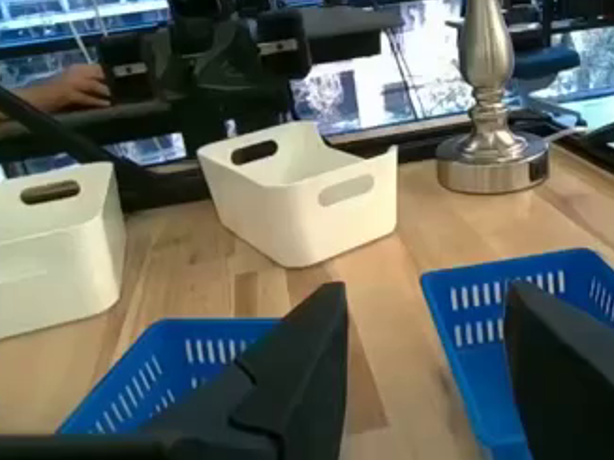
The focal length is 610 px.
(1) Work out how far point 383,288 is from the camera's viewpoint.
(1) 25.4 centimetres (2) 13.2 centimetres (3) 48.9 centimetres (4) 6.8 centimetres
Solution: (3)
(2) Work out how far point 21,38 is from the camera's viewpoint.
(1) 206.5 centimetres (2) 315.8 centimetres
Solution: (2)
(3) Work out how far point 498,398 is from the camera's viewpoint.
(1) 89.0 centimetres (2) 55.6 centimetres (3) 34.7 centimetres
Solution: (3)
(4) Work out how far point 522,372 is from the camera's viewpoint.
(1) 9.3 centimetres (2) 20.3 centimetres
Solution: (1)
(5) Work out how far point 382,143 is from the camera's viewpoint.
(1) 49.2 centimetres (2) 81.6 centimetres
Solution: (2)
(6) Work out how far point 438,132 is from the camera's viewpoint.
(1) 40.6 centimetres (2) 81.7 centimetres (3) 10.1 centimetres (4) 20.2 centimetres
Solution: (2)
